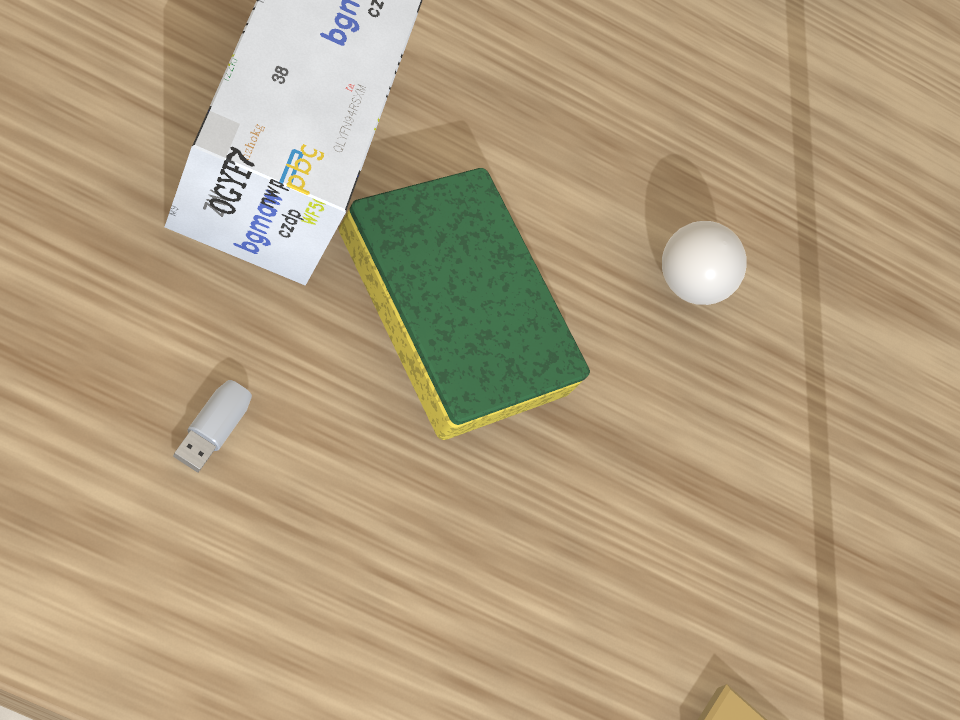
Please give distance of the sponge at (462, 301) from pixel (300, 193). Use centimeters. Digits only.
9.3

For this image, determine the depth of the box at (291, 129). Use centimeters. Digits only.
57.4

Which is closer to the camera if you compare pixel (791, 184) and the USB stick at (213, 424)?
USB stick at (213, 424)

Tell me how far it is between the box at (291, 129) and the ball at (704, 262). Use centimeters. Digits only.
20.5

